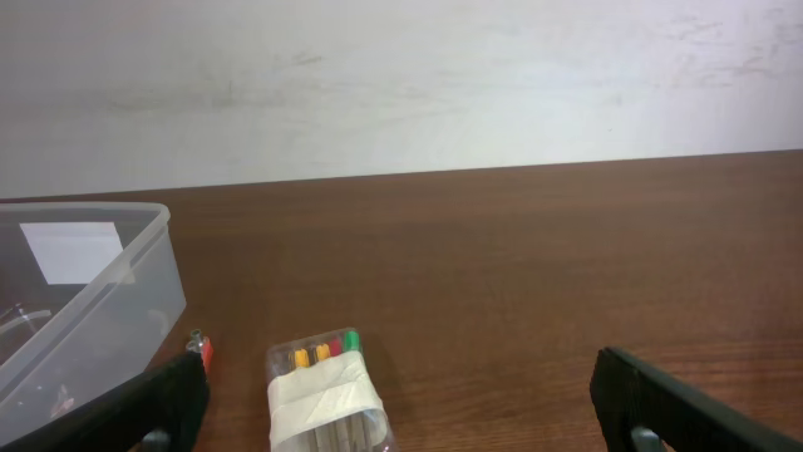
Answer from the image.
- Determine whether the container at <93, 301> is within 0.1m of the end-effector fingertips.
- No.
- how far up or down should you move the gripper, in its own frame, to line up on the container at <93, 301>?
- Down: 0.076m.
